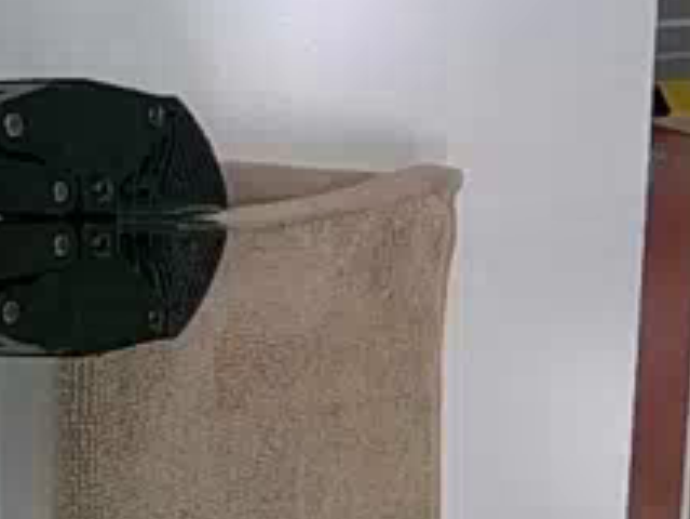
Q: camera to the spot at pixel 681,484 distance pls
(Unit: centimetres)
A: 276.2 centimetres
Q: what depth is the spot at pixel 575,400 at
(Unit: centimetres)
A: 41.3 centimetres
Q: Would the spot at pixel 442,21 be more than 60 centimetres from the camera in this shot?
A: no
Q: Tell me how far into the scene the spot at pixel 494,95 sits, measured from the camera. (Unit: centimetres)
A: 33.3 centimetres
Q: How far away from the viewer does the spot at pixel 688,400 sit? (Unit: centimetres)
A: 273.8 centimetres
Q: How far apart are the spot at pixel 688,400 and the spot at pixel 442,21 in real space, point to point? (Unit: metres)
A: 2.878 metres
